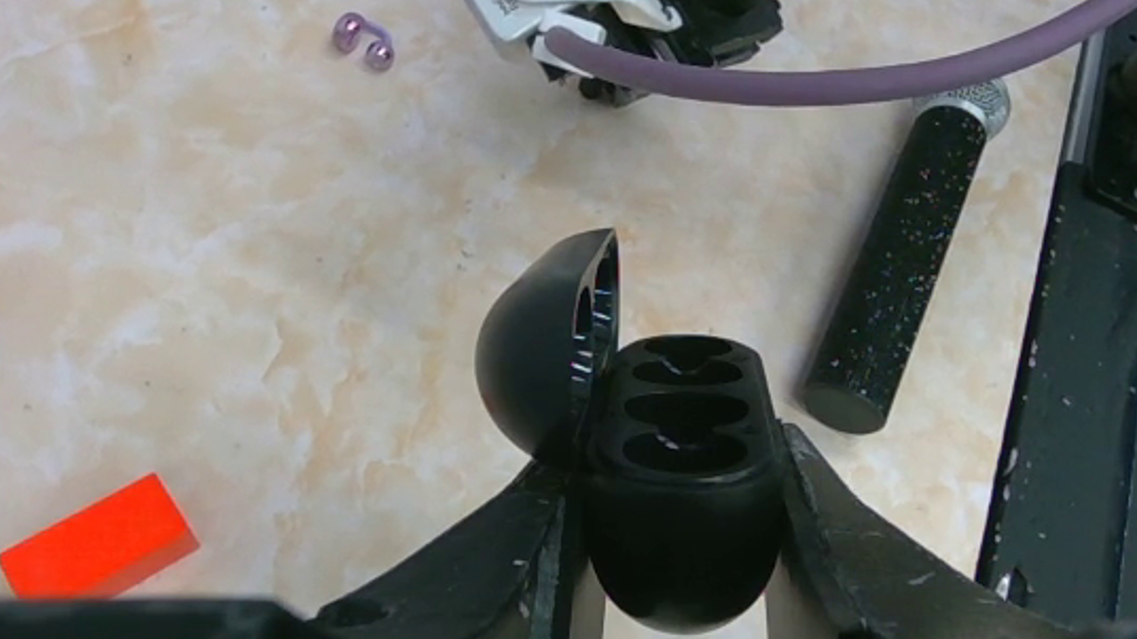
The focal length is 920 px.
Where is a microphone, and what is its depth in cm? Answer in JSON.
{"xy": [869, 337], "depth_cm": 40.6}
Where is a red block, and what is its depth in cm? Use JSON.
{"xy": [121, 538], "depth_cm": 29.6}
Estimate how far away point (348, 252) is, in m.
0.390
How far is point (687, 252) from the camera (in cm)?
44.0
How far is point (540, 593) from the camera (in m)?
0.084
